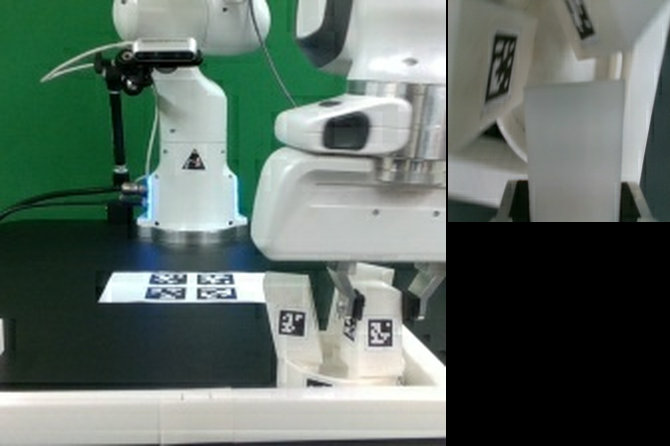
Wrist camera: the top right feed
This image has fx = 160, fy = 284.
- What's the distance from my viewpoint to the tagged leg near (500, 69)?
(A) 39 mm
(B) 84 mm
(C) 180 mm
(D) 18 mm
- B
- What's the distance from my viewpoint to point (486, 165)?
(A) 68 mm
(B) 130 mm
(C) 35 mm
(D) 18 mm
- B
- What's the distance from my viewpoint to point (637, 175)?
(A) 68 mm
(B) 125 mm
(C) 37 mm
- B
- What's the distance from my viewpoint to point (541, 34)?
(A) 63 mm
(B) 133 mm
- B
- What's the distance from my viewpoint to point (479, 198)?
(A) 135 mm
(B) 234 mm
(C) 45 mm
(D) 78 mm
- A
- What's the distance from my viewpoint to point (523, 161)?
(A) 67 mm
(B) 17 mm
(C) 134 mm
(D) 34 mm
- C
